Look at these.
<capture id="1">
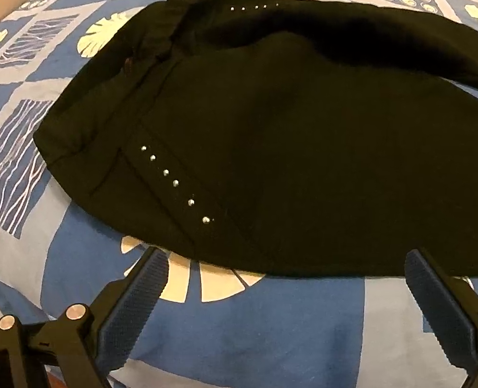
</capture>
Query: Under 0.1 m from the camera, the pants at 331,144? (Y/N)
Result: N
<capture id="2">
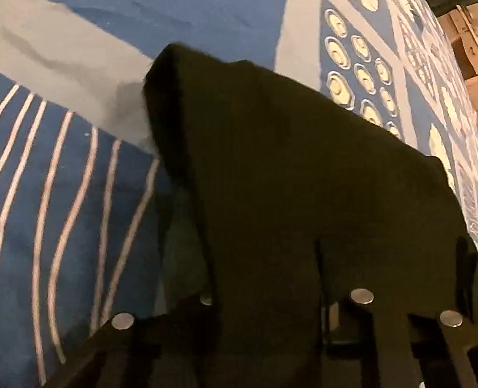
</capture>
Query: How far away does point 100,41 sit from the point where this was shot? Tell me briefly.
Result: Roughly 0.106 m.
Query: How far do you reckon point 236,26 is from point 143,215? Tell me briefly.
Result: That's roughly 0.127 m.
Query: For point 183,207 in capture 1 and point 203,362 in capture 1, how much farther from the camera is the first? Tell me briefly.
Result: That's about 0.038 m.
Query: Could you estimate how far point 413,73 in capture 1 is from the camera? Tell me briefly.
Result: Somewhere near 0.242 m.
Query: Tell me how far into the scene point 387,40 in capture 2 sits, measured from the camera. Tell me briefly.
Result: About 0.349 m.
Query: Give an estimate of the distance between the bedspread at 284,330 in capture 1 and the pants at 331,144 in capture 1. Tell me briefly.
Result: It's about 0.132 m.
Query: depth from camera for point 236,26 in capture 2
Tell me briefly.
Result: The camera is 0.160 m from point 236,26 in capture 2.
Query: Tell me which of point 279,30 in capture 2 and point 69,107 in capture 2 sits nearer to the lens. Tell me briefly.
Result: It looks like point 69,107 in capture 2 is nearer.
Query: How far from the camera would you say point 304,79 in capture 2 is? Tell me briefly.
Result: 0.190 m.
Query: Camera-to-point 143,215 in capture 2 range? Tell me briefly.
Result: Roughly 0.108 m from the viewpoint.
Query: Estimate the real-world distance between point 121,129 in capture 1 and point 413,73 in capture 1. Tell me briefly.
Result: I get 0.286 m.
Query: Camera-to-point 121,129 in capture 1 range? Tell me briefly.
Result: 0.224 m from the camera.
